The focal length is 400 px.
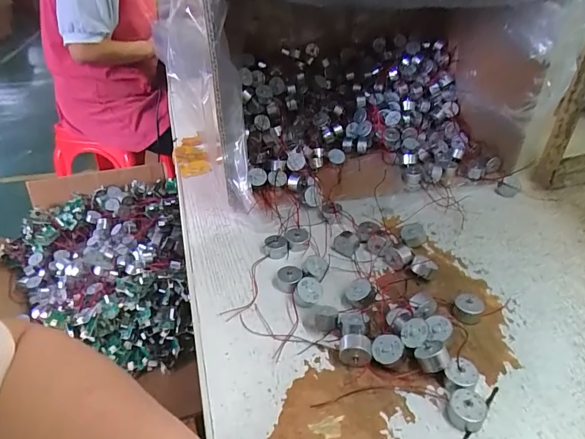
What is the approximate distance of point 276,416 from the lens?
0.279 meters

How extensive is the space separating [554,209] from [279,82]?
1.272 ft

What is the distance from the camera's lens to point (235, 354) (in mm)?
320

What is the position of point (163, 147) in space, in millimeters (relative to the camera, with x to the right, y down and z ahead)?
(-418, -232, 1310)

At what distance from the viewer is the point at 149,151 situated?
52.84 inches

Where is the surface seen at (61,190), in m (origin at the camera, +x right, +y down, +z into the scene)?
(-0.442, -0.055, 0.774)

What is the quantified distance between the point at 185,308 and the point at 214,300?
196 millimetres

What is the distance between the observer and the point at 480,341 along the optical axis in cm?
32.9

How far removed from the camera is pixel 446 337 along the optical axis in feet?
1.022

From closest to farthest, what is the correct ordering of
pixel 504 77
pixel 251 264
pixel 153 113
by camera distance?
pixel 251 264 < pixel 504 77 < pixel 153 113

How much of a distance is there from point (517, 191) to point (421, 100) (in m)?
0.198

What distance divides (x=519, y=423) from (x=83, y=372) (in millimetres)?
284

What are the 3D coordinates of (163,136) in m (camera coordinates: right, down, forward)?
(-0.400, -0.256, 1.251)

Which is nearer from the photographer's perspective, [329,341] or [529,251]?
[329,341]

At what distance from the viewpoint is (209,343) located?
32.8cm

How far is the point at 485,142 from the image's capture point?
0.578 meters

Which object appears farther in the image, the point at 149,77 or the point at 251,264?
the point at 149,77

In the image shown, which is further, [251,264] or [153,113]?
[153,113]

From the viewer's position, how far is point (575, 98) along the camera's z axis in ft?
1.527

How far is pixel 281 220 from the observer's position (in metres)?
0.445

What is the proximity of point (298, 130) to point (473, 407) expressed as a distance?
0.401 m

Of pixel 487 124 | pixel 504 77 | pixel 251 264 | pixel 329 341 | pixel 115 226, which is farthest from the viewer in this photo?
pixel 115 226

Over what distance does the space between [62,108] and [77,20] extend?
1.065 ft
